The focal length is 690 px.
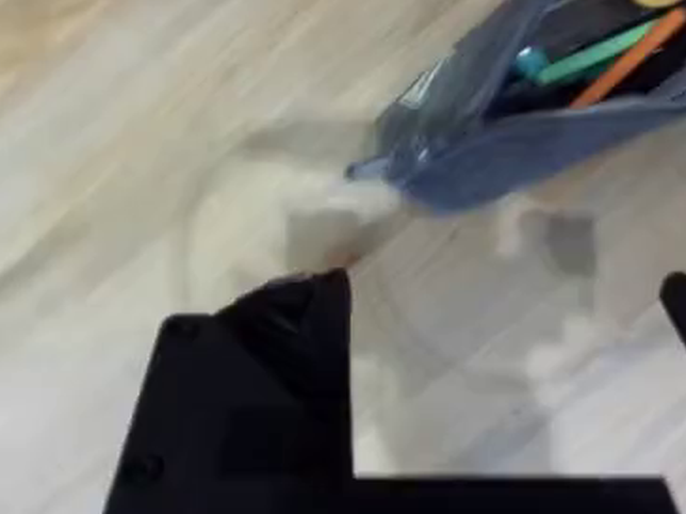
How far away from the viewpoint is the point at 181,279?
44.2 centimetres

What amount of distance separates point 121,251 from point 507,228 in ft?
0.810

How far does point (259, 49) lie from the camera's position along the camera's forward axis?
0.432 meters

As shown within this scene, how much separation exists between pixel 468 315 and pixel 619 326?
0.314 ft

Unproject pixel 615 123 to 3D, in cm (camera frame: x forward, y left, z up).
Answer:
(35.3, -14.2, 7.0)

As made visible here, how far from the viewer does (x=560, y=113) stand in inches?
13.36

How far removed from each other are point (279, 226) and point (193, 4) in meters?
0.151

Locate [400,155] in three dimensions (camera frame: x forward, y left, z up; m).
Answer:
(0.375, -0.032, 0.056)

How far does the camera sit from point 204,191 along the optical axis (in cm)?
43.8

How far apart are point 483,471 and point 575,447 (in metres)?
0.061

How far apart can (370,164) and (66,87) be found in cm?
20.1

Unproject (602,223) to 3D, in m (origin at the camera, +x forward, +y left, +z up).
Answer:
(0.432, -0.164, 0.022)

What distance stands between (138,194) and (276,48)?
0.128 metres

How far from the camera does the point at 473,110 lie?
33.8 centimetres

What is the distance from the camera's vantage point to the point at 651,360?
0.436m

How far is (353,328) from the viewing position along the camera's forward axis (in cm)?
44.0

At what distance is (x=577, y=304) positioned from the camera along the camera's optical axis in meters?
0.435

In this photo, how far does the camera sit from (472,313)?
1.435 feet
